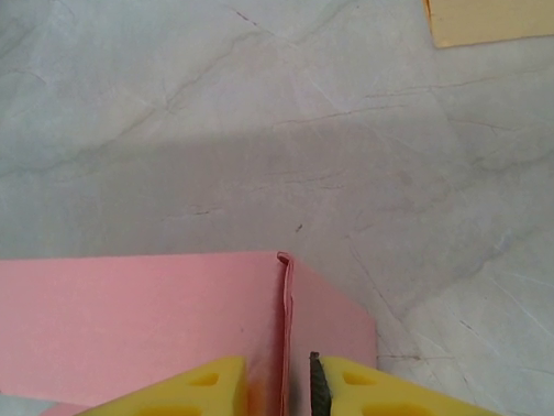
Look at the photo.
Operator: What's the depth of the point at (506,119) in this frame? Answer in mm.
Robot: about 179 mm
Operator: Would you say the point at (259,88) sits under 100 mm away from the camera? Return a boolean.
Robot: false
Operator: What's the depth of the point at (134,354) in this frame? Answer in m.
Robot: about 0.106 m
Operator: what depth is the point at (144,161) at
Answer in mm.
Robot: about 255 mm
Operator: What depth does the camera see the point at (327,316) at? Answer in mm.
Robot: about 124 mm
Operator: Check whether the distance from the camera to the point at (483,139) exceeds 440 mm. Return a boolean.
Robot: false
